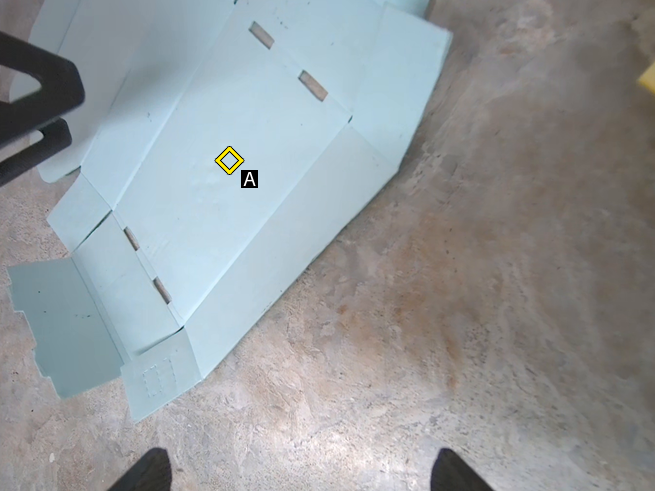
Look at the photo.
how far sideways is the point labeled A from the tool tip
Left: 35 millimetres
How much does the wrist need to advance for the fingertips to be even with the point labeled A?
136 millimetres
